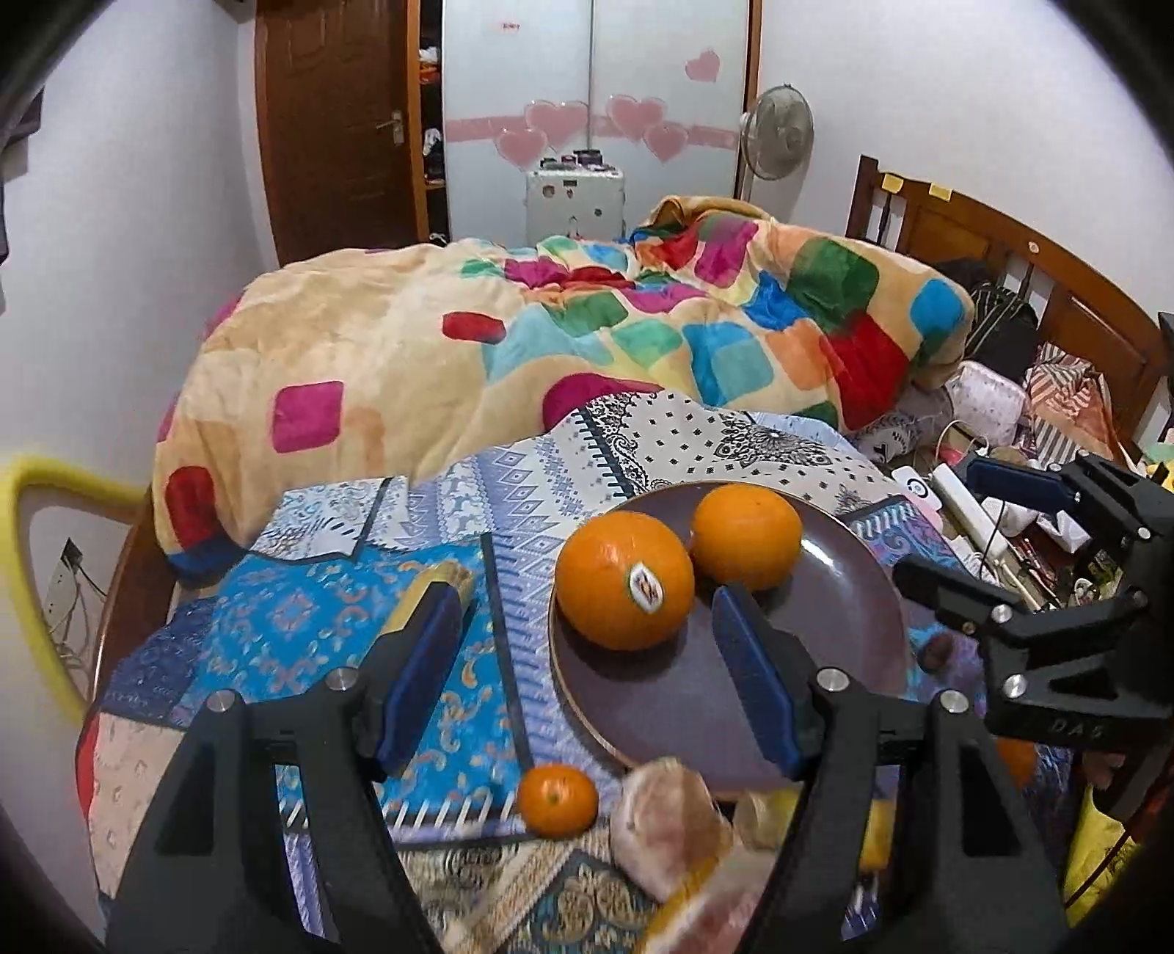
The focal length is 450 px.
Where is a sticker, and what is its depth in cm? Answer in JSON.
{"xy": [647, 588], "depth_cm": 18.5}
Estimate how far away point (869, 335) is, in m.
0.540
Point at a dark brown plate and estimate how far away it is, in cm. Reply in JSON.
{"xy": [829, 646], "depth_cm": 21.0}
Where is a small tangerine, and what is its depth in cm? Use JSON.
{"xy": [557, 798], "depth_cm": 14.4}
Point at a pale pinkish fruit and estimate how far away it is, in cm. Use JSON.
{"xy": [672, 821], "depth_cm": 13.1}
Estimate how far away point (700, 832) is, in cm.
12.9
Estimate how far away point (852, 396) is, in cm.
53.7
